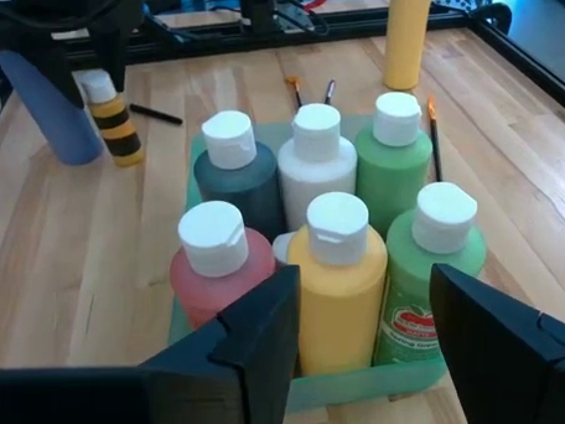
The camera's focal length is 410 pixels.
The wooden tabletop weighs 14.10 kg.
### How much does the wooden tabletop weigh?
The wooden tabletop weighs 14.10 kg.

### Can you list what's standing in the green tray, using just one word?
Bottles

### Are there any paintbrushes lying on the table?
Yes, there are.

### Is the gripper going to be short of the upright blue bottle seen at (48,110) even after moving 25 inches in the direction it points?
No

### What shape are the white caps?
Round, like short cylinders

